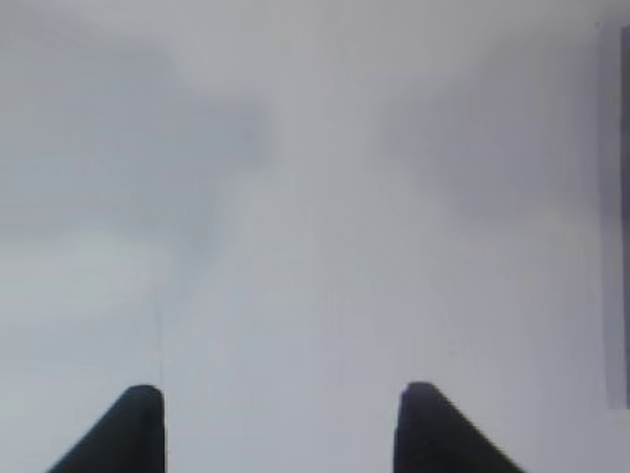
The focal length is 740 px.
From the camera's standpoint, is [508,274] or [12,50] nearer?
[12,50]

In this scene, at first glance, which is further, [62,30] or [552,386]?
[552,386]

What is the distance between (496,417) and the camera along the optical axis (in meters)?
0.261

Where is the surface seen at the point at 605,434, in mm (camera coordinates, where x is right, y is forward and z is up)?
(100, 266, -69)

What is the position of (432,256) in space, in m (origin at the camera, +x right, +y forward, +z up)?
(0.040, 0.255, -0.007)

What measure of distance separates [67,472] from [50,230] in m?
0.165

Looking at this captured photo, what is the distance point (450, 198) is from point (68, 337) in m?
0.136

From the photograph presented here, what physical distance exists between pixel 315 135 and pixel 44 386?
123 millimetres

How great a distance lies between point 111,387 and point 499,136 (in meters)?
0.155

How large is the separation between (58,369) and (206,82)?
108 mm

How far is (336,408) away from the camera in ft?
0.837

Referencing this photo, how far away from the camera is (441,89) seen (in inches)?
9.90

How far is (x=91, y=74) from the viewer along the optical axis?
0.239 meters

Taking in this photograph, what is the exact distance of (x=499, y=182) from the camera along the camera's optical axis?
10.07 inches

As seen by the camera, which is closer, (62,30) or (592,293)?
(62,30)

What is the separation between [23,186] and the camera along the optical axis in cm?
23.9

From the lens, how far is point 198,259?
24.6cm

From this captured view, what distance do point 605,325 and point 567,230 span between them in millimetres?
36

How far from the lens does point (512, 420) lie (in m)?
0.262

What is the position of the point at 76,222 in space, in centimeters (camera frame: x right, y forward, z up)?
(-7.9, 24.1, 0.5)

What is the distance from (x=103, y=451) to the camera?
93 millimetres
